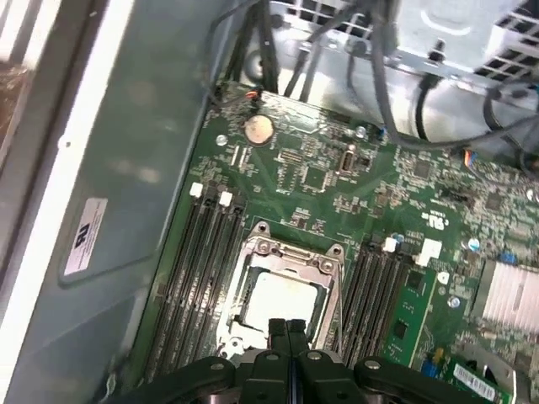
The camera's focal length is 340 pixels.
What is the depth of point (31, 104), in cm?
8.9
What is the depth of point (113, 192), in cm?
13.9
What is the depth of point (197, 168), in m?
0.24
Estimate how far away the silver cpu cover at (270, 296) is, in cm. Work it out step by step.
Physical size ≈ 7.5 cm
Edge pixels: (231, 285), (333, 314)
Apparent size = √((333 − 231)² + (314 − 285)²) = 106 px
Depth = focal length × physical size ÷ apparent size = 340 × 7.5 ÷ 106 = 24.1 cm
